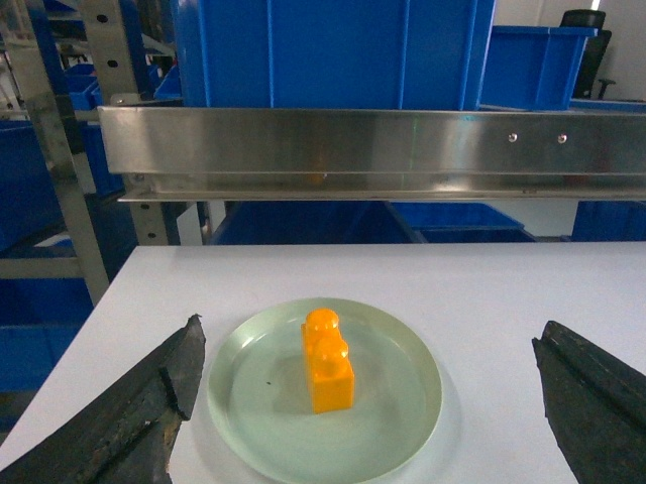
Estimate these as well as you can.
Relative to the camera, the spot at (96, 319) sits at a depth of 397mm.
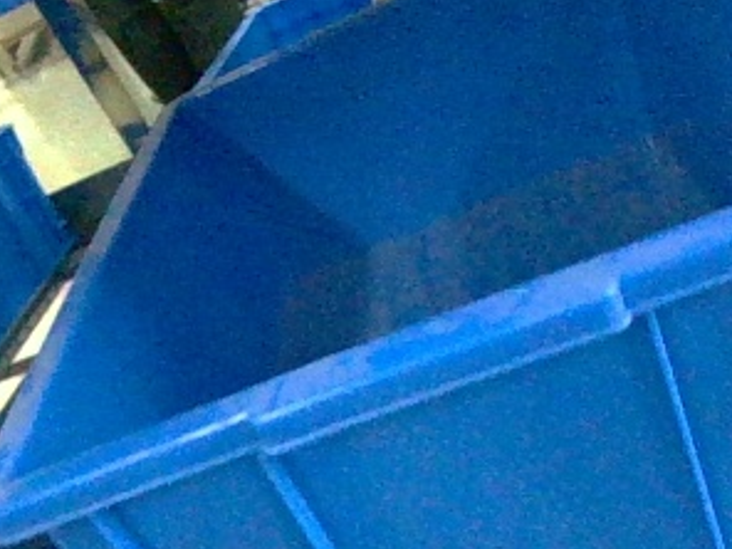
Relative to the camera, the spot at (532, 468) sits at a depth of 341mm.
